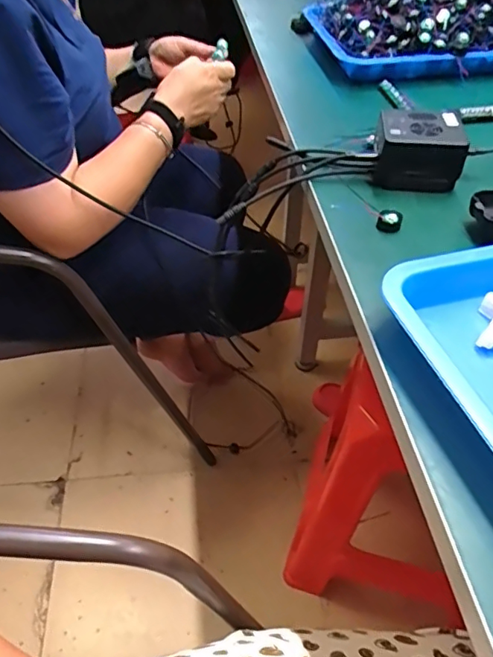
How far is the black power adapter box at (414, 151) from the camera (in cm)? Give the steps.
Opposite edges: (374, 150), (468, 150)
Physical size: about 9.4 cm
Size in pixels = 468 - 374 = 94 px
Focal length: about 520 px
Distance from the camera = focal length * physical size / size in pixels = 520 * 9.4 / 94 = 52.0 cm
